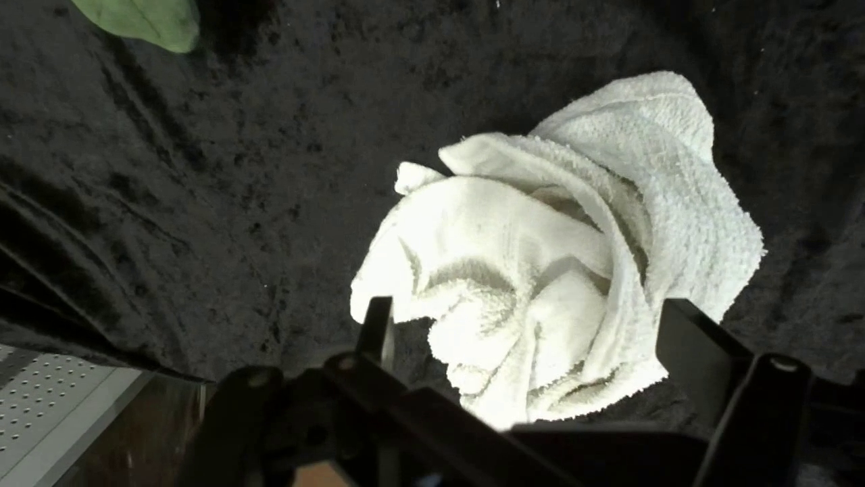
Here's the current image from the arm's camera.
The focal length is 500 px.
Input: Give your best guess for how wide the terry cloth is.
a) 146 mm
b) 79 mm
Output: a) 146 mm
